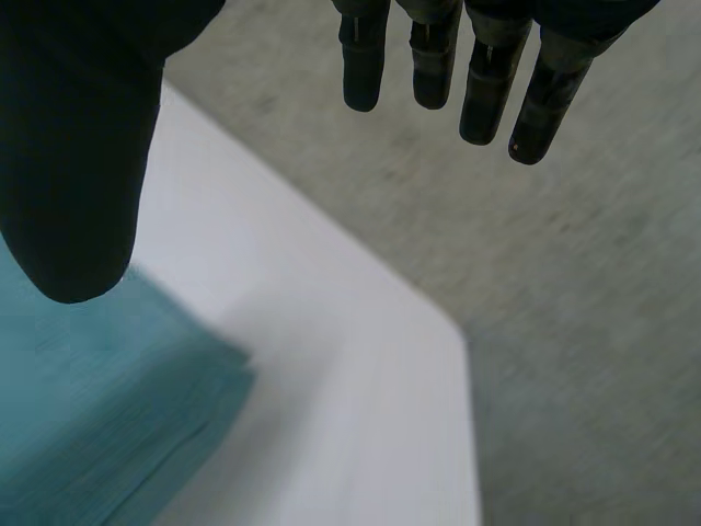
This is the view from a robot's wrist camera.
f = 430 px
The picture puts the table near 351,374 at a depth of 390 mm.
The distance from pixel 233,304 to the towel near 100,407 is 151 mm.
In camera coordinates, the towel near 100,407 has a depth of 235 mm.
Pixel 233,304 has a depth from the camera of 376 mm.
